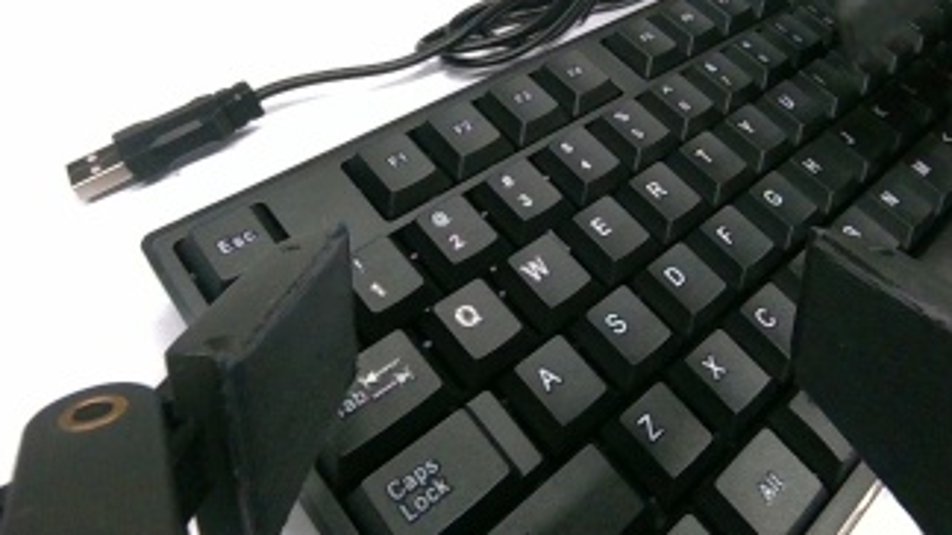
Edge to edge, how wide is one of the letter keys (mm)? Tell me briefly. Just about 16 mm.
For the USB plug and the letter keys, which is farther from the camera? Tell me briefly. It would be the USB plug.
